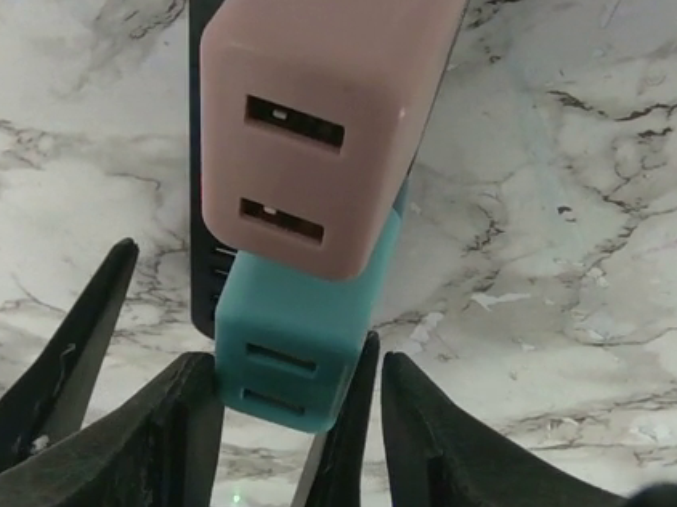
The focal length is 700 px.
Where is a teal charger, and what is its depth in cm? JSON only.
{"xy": [292, 316], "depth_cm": 11.7}
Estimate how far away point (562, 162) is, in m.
0.172
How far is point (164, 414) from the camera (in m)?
0.105
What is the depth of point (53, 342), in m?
0.172
